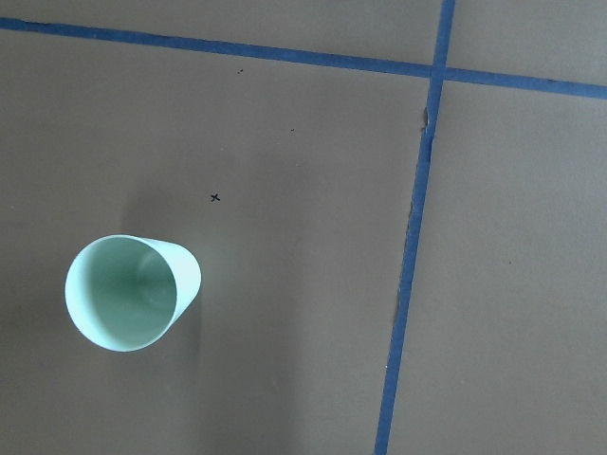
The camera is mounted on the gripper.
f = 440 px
The estimated distance from the surface at 413,250 to the surface at 393,325 is 6.4 cm.
The Euclidean distance from the surface at 46,313 to the surface at 357,194 measures 28.3 cm.
Measured point to point, the surface at 245,436 and the surface at 56,409 are 16.5 cm apart.
The photo places the surface at 46,313 at a depth of 37.6 cm.
In camera coordinates, the surface at 393,325 has a depth of 35.8 cm.
The photo places the surface at 245,436 at a depth of 36.7 cm.
The depth at the surface at 501,154 is 35.0 cm.
